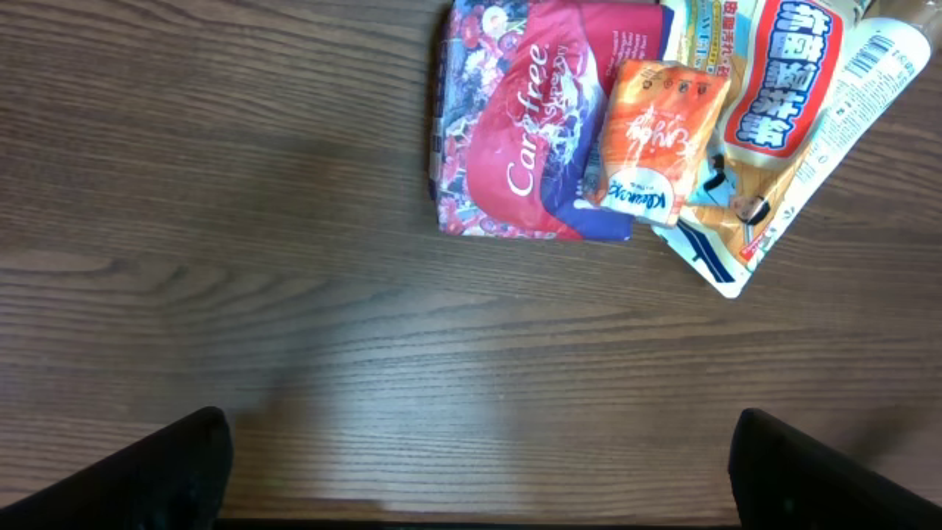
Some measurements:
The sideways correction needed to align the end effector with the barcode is 241 mm right.
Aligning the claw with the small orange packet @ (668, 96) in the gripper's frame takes 94 mm right and 45 mm up.
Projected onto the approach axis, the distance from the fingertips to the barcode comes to 241 mm.
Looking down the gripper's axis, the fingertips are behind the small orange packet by 171 mm.
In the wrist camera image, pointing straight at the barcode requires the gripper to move up.
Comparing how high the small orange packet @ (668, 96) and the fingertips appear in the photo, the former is higher.
